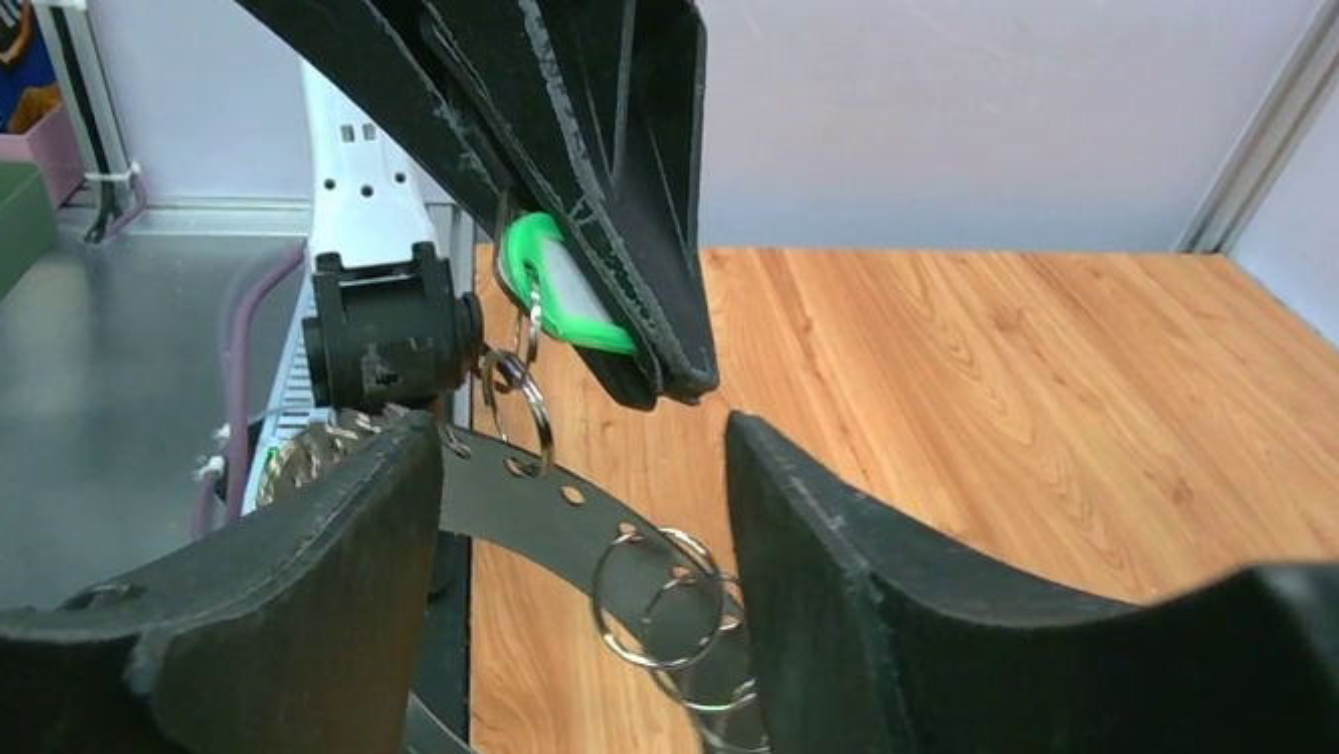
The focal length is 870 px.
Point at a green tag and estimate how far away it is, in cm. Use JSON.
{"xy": [537, 262], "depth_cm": 13.7}
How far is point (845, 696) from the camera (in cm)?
8.1
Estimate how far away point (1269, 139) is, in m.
0.78
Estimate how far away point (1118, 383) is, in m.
0.65
